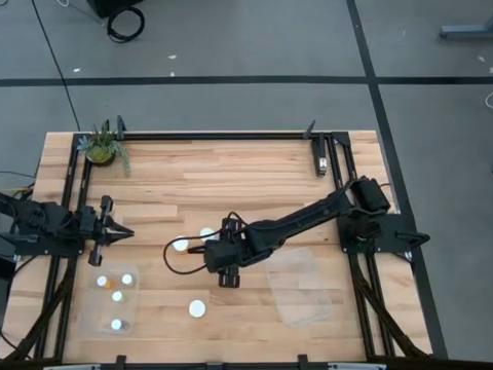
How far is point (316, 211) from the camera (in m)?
0.672
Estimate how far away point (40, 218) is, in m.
0.763
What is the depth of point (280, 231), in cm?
69.5
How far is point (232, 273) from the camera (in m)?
0.847
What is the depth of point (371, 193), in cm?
67.9
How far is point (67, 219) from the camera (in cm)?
80.3
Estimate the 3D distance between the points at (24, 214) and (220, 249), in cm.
52.1
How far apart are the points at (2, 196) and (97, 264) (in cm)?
32.3
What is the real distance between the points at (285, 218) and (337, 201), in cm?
11.1
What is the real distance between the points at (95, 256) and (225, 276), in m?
0.330
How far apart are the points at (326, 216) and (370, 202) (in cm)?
10.1
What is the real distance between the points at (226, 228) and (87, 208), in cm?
35.6
